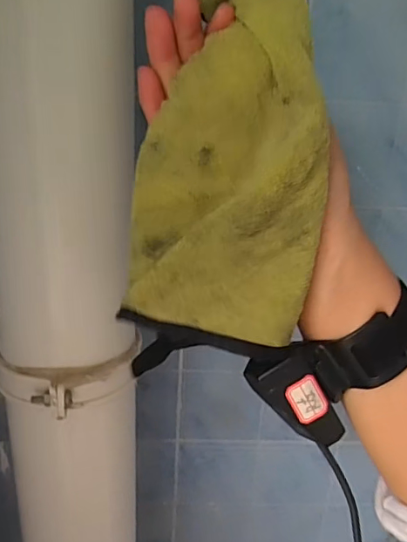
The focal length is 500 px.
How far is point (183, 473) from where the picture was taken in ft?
2.090

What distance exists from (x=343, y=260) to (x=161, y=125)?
0.124 meters

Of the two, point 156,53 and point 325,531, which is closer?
point 156,53

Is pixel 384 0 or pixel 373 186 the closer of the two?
pixel 384 0

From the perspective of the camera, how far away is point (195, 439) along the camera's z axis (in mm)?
618

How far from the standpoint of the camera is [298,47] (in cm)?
23.6

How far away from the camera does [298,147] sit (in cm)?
24.0

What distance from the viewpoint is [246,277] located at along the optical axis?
0.260 m

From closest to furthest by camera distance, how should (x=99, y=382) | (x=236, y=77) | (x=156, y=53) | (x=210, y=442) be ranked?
(x=236, y=77), (x=156, y=53), (x=99, y=382), (x=210, y=442)

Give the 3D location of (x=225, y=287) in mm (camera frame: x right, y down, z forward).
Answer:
(11, 8, 260)

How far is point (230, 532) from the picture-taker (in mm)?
668

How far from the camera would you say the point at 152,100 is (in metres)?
0.278

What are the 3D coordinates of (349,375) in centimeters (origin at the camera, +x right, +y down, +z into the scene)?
(8.6, 6.1, 29.7)

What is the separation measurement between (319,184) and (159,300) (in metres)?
0.102

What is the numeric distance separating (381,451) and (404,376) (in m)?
0.061

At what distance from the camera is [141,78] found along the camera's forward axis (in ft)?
0.901

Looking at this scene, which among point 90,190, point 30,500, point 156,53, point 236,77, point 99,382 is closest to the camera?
point 236,77

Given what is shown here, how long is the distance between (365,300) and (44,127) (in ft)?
0.721

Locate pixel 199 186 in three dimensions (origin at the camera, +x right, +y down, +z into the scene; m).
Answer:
(-0.002, -0.044, 0.263)

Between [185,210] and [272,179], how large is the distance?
5.3 centimetres

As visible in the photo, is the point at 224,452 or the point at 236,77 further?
the point at 224,452

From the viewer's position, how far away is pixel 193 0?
0.253 m

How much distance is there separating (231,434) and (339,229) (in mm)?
404
